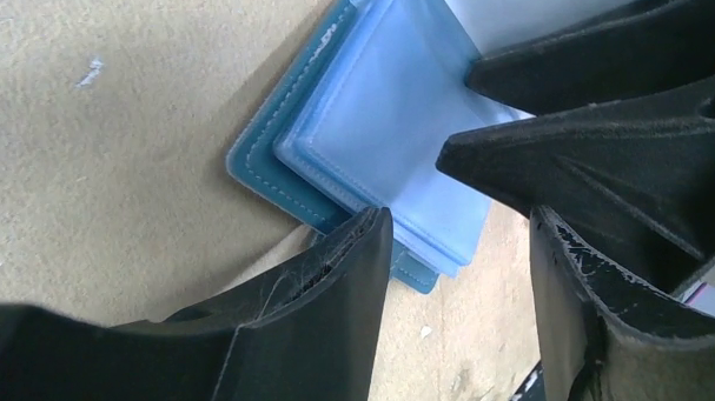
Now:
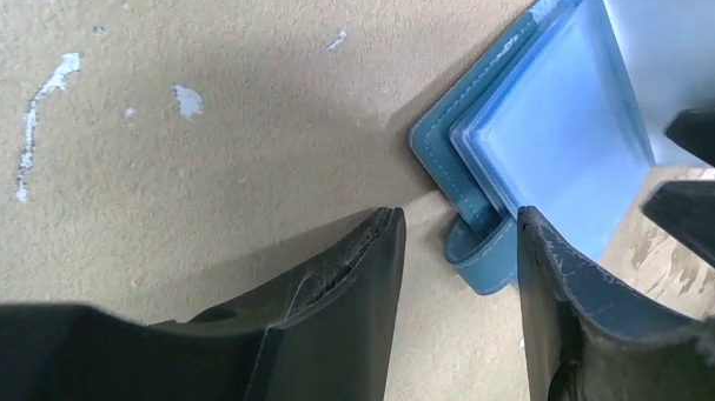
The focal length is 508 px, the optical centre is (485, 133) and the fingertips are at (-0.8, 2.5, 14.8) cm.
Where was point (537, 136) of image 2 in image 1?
[379, 130]
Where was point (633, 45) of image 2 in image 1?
[466, 8]
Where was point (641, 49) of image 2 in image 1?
[475, 11]
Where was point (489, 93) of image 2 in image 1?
[310, 94]
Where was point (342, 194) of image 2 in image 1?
[153, 245]
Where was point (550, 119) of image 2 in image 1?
[391, 109]
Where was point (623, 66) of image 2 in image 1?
[465, 36]
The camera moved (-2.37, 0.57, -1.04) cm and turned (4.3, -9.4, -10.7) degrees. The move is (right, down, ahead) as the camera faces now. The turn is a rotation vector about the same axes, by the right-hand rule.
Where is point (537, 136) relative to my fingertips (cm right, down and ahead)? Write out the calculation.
Match in image 1: (379, 130)
Lens distortion: small
Corrected for the turn = (379, 130) rotated by (-4.3, 9.4, 10.7) degrees = (462, 156)
Parallax in x = 462 - 537 = -75 px
Pixels from centre = 462 - 485 = -23 px
Depth = (focal length * move right - pixels from centre * move ahead) / parallax = (508 * (-2.37) - (-23) * (-1.04)) / (-75) = (-1203.96 - 23.92) / (-75) = -1227.88 / (-75) = 16.4 cm
Right of the camera = (x - centre x) * depth / focal length = (537 - 485) * 16.4 / 508 = 1.7 cm
Down from the camera = (y - centre y) * depth / focal length = (136 - 133) * 16.4 / 508 = 0.1 cm
From the fingertips = (right, down, depth) - fingertips = (1.7, 0.1, 16.4) - (-0.8, 2.5, 14.8) = (2.5, -2.4, 1.6) cm
Between the fingers? no
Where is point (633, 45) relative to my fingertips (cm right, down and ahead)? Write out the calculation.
Match in image 1: (466, 8)
Lens distortion: small
Corrected for the turn = (466, 8) rotated by (-4.3, 9.4, 10.7) degrees = (569, 53)
Parallax in x = 569 - 633 = -64 px
Pixels from centre = 569 - 485 = 84 px
Depth = (focal length * move right - pixels from centre * move ahead) / parallax = (508 * (-2.37) - 84 * (-1.04)) / (-64) = (-1203.96 - (-87.36)) / (-64) = -1116.6 / (-64) = 17.4 cm
Right of the camera = (x - centre x) * depth / focal length = (633 - 485) * 17.4 / 508 = 5.1 cm
Down from the camera = (y - centre y) * depth / focal length = (45 - 133) * 17.4 / 508 = -3.0 cm
From the fingertips = (right, down, depth) - fingertips = (5.1, -3.0, 17.4) - (-0.8, 2.5, 14.8) = (5.9, -5.5, 2.6) cm
Between the fingers? no
